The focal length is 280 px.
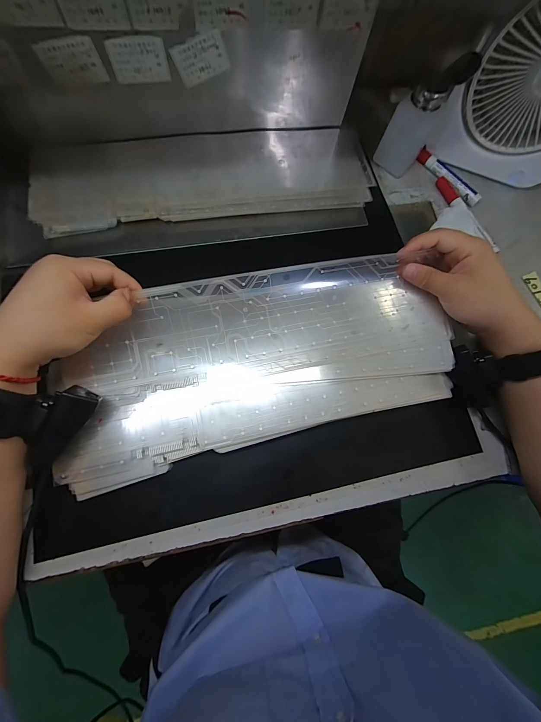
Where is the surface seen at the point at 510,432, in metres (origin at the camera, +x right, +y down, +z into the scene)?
(0.273, 0.082, 0.319)

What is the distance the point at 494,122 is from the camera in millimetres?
385

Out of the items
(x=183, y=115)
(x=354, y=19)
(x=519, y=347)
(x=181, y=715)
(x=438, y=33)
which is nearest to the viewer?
(x=181, y=715)

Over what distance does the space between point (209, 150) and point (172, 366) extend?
32.0cm

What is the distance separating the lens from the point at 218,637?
0.989 ft

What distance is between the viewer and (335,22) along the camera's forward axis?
0.316 m

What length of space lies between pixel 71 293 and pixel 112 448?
0.484 feet

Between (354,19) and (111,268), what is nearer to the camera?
(111,268)

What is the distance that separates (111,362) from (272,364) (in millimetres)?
166

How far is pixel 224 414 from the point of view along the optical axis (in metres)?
0.290

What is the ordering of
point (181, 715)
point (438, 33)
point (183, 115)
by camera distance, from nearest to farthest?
point (181, 715)
point (183, 115)
point (438, 33)

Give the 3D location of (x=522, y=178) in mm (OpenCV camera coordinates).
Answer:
(383, -277, 427)

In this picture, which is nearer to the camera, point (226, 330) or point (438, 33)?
point (226, 330)

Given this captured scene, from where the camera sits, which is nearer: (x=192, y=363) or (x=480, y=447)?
(x=192, y=363)

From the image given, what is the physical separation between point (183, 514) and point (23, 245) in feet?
1.273

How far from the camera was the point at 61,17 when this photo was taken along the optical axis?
27.3cm

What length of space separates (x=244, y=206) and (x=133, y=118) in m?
0.183

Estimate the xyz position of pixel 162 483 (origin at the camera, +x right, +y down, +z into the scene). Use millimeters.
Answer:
(-110, 125, 286)

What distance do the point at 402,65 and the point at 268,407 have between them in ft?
2.111

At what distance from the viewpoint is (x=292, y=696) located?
223 millimetres

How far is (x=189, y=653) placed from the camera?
0.970 feet

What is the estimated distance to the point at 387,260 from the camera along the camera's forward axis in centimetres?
30.1

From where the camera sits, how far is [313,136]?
0.426 m
